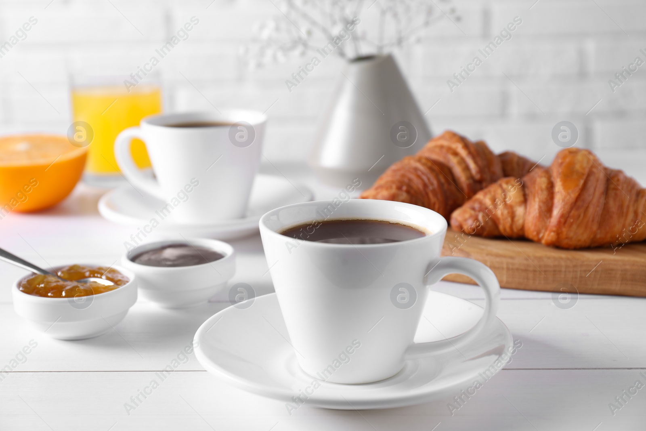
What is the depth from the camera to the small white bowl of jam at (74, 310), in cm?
91.5
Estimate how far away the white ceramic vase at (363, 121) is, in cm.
115.7
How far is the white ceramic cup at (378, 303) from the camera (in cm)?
85.6
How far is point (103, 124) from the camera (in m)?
1.21
